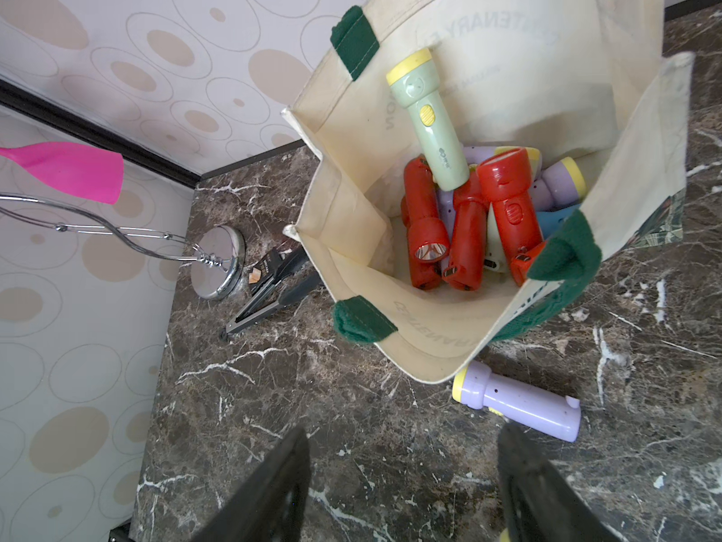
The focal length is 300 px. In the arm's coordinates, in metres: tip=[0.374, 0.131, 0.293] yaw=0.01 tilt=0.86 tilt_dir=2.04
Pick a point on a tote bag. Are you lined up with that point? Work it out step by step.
Tote bag: pixel (345, 188)
Going straight down, the gripper lands at: (515, 389)
Gap right in the picture ≈ -0.103 m
Gap up in the picture ≈ 0.157 m
Picture right, in the arm's axes = (cos(yaw), sin(yaw)) = (cos(0.01), sin(0.01)) = (1.000, 0.010)
Picture up, in the arm's axes = (-sin(yaw), cos(yaw)) = (-0.010, 1.000)
Move = gap right × picture right + gap up × picture up = -0.103 × (1.000, 0.010) + 0.157 × (-0.010, 1.000) = (-0.105, 0.156) m
Goal = tip + move = (0.374, 0.131) + (-0.105, 0.156) = (0.269, 0.287) m
Length of the move = √((-0.105)² + 0.156²) = 0.188 m
Lined up (within 0.02 m)? 0.188 ≥ 0.02, so no
